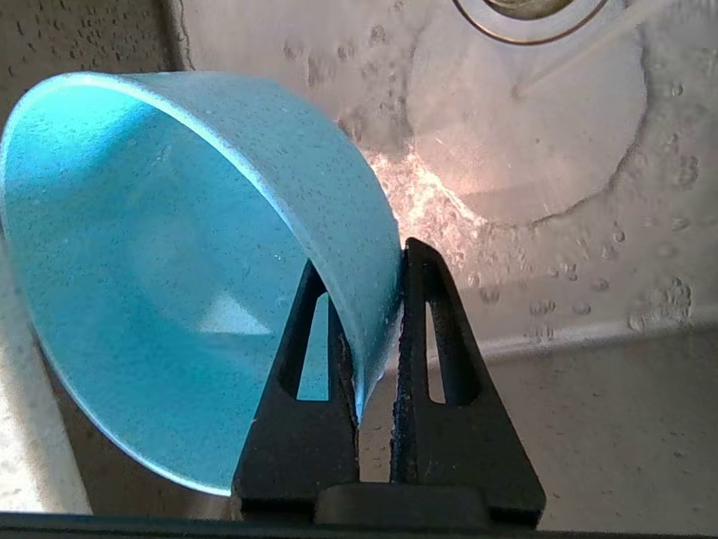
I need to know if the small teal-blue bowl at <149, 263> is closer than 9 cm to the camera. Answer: nope
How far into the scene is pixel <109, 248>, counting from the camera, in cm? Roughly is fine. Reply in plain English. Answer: The camera is 19 cm from pixel <109, 248>.
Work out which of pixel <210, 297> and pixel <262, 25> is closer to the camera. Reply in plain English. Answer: I'd say pixel <210, 297>.
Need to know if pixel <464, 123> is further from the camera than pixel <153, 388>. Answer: yep
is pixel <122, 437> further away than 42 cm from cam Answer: nope
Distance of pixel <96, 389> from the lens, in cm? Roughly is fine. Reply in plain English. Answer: The camera is 18 cm from pixel <96, 389>.
